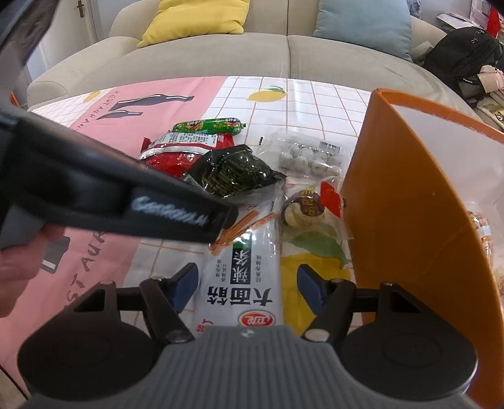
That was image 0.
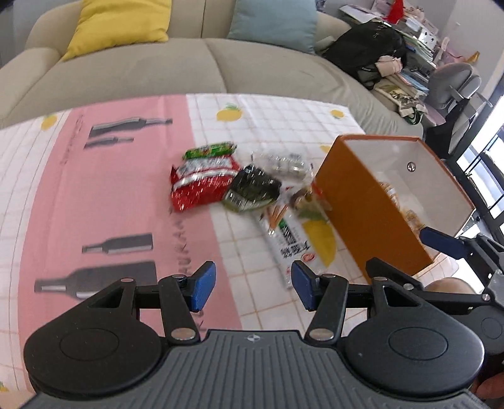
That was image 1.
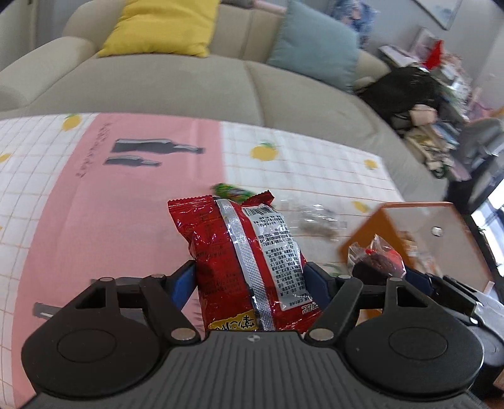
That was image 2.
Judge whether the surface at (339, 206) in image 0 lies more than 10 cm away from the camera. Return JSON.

{"answer": true}

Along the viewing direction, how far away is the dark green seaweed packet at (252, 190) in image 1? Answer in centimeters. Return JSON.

{"answer_cm": 34.2}

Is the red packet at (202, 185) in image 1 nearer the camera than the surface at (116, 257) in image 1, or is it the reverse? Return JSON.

{"answer": "surface at (116, 257) in image 1"}

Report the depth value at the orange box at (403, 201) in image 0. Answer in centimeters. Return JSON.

{"answer_cm": 10.8}

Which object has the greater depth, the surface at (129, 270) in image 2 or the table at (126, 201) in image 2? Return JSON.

{"answer": "table at (126, 201) in image 2"}

